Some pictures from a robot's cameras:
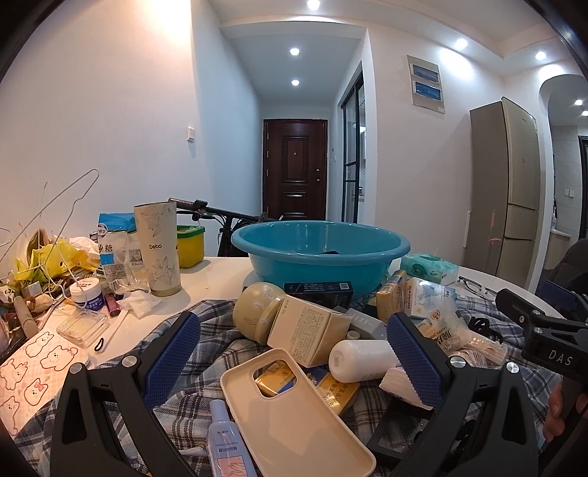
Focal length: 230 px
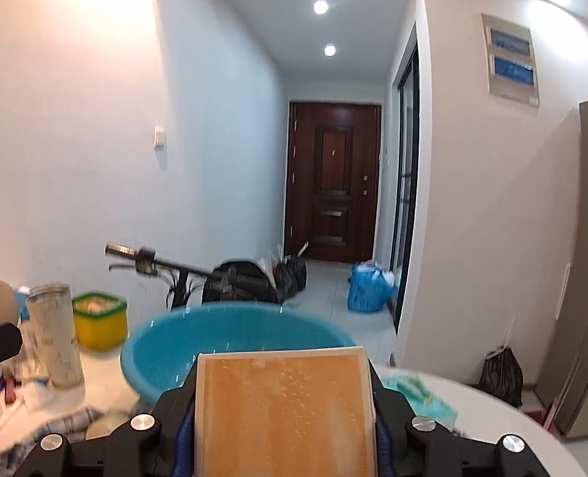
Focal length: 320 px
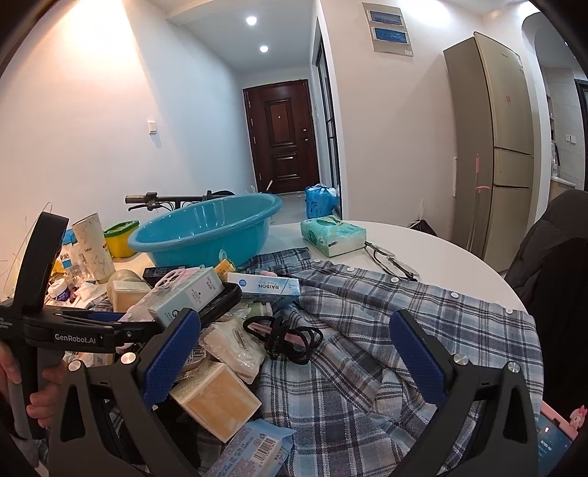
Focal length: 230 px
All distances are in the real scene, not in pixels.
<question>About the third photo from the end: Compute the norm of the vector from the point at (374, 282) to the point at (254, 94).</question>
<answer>3.466 m.</answer>
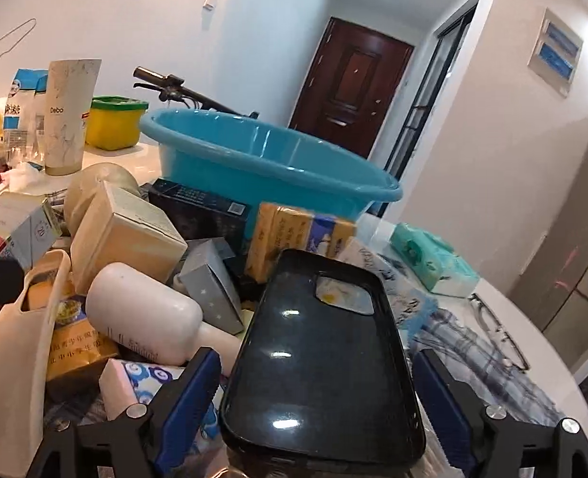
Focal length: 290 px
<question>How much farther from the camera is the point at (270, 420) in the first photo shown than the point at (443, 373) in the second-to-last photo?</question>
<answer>0.085 m.</answer>
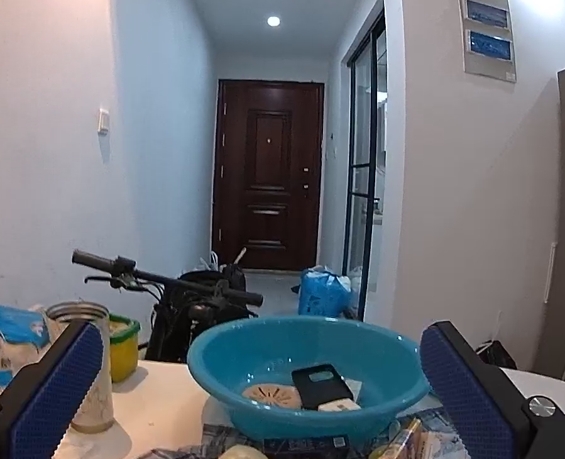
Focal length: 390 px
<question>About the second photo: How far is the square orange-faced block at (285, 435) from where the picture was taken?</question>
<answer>0.076 m.</answer>
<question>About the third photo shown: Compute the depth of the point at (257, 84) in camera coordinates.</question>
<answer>3.275 m.</answer>
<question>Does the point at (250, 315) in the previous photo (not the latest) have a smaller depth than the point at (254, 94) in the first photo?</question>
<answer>Yes.</answer>
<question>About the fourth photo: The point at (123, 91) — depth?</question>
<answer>0.853 m.</answer>
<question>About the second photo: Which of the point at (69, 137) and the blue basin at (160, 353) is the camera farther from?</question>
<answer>The point at (69, 137).</answer>
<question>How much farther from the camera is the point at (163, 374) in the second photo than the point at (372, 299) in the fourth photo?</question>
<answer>0.281 m.</answer>
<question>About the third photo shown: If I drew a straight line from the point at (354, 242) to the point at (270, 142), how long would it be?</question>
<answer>3.877 m.</answer>
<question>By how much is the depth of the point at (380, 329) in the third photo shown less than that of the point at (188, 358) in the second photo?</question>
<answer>0.287 m.</answer>
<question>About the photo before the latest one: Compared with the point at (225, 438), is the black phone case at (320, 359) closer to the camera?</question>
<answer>No.</answer>
